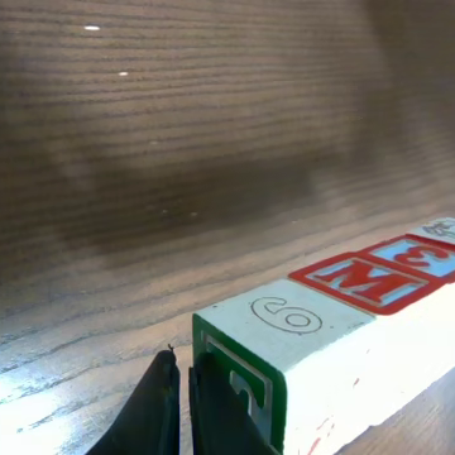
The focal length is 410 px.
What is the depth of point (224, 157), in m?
0.17
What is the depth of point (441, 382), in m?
0.29
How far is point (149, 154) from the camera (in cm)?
15.5
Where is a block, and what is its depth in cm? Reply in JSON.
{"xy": [333, 341], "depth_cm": 8.2}
